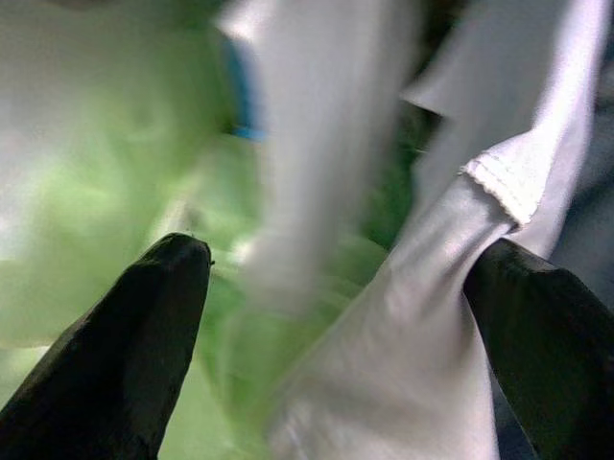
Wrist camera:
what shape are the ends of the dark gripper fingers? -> rounded, blunt tips
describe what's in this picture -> A close, blurry view of crumpled pale grey cloth over translucent green material, with two dark gripper fingers at the lower edges and something dark blue on the right.
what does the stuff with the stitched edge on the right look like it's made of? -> soft woven fabric
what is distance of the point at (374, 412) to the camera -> around 113 millimetres
